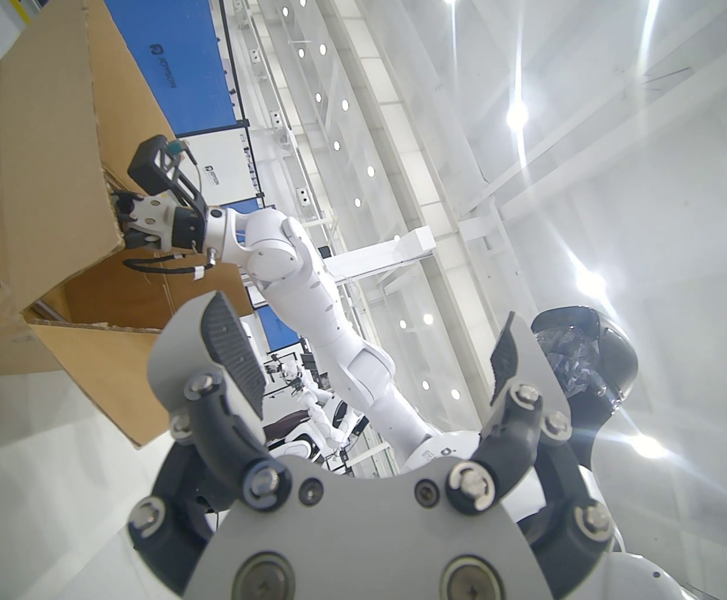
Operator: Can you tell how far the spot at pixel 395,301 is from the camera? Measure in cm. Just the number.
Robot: 699.3
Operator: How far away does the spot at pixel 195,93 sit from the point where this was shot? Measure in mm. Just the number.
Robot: 2240
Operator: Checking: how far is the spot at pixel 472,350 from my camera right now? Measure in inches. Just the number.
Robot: 202.3
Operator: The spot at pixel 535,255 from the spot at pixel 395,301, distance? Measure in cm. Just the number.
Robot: 343.6
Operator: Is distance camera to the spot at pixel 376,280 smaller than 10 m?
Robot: yes
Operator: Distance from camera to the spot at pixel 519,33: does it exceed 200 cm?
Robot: yes
